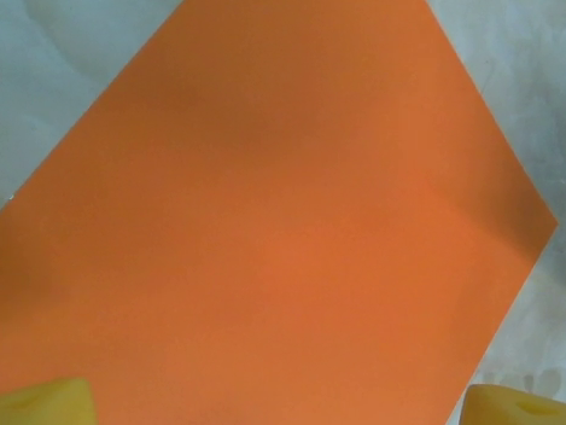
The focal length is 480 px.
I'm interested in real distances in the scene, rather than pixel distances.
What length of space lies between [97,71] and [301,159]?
64 mm

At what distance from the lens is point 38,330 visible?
114mm

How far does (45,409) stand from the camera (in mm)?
75

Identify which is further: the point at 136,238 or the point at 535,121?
the point at 535,121

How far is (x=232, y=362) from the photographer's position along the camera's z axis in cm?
14.6

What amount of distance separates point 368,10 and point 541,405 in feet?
0.42

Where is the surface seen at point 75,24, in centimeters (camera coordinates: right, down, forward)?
(-4.9, -4.4, 11.2)

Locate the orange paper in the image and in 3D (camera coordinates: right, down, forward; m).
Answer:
(258, 251), at (-0.007, 0.012, 0.146)

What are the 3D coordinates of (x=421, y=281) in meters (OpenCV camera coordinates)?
(0.055, 0.028, 0.189)

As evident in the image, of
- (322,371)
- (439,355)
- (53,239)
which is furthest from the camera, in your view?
(439,355)

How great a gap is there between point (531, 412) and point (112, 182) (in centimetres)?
10.3

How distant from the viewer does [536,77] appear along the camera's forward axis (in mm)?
215

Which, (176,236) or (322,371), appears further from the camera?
(322,371)

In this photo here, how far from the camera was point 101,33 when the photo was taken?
0.378 ft

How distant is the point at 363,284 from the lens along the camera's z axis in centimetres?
17.2

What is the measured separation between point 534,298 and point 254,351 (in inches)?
6.32

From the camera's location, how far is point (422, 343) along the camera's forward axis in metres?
0.19

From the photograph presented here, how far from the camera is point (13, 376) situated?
0.368 ft
